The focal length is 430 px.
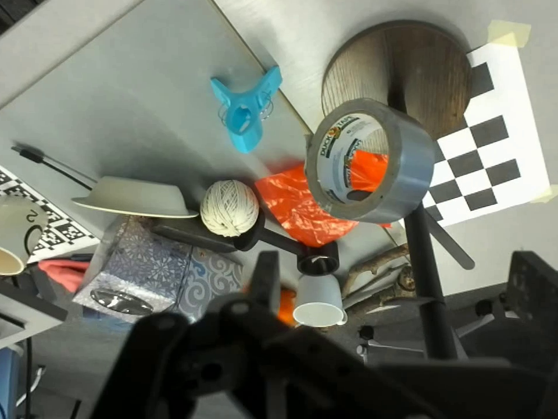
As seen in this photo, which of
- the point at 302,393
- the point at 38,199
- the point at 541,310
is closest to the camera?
the point at 302,393

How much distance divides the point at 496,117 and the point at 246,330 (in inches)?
20.27

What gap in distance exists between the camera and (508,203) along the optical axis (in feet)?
2.070

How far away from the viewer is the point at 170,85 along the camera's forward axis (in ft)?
1.698

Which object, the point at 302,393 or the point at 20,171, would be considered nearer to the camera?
the point at 302,393

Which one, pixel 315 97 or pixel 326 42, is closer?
pixel 326 42

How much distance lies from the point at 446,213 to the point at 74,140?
0.551 m

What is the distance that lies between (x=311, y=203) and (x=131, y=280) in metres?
0.267

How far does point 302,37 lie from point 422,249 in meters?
0.268

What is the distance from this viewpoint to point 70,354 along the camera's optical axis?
2.953 meters

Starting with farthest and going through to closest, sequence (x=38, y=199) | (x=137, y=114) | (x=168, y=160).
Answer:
(x=38, y=199) → (x=168, y=160) → (x=137, y=114)

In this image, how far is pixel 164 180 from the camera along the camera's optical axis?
0.643 meters

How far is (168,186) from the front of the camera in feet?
1.935

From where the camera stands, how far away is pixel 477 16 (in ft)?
1.391

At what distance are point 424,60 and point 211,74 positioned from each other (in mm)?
241

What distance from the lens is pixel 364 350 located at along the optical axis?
7.263 feet

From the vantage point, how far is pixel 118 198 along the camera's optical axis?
552 millimetres

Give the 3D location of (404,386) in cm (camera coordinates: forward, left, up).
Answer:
(8.4, -2.5, -3.6)

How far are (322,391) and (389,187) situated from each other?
0.263m

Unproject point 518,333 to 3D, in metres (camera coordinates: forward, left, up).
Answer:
(2.014, -1.176, -0.610)

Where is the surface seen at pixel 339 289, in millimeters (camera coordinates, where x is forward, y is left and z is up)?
(769, -110, -146)

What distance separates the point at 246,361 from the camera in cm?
11.3
